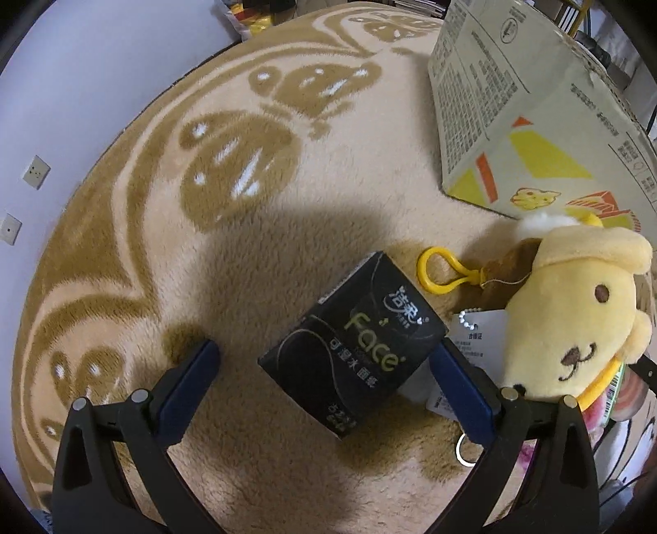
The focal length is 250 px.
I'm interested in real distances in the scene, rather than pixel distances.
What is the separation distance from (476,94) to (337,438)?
0.174 metres

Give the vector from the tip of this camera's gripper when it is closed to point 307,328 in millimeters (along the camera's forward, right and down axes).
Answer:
(-43, -6, -14)

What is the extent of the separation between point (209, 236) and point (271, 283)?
1.75 inches

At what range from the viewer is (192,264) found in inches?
4.64

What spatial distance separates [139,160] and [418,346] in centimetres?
21.7

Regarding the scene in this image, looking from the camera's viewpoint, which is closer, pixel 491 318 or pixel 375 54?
pixel 491 318

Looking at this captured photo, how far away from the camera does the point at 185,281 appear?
115 mm

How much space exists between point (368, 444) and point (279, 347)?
2.54 inches

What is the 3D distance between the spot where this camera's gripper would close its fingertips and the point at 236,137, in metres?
0.138

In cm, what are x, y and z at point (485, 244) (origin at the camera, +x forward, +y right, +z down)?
(12.4, 9.2, -1.4)

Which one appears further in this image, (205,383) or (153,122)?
(153,122)

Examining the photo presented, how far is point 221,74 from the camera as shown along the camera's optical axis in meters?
0.173

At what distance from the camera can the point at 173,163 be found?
14.3 cm

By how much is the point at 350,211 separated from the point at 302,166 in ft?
0.121

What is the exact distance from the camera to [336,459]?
3.63 inches

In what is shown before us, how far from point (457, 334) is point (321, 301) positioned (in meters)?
0.065

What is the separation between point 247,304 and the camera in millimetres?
110

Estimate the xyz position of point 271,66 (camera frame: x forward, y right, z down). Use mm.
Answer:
(175, -49, -187)

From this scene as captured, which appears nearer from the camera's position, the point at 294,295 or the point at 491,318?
the point at 491,318

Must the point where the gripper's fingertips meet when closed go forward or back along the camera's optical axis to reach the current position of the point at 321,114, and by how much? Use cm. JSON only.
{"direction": "forward", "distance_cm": 1.9}

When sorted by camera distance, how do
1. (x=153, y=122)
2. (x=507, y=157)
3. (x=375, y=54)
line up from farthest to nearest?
(x=375, y=54)
(x=153, y=122)
(x=507, y=157)

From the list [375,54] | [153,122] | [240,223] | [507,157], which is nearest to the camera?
[507,157]

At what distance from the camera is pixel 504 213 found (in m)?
0.125

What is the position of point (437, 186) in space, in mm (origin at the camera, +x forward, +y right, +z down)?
(131, 65, -47)

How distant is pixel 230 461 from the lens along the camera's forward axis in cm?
8.7

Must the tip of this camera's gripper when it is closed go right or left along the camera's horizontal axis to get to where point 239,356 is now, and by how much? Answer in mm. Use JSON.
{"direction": "left", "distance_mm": 38}

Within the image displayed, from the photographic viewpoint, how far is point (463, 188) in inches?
4.56
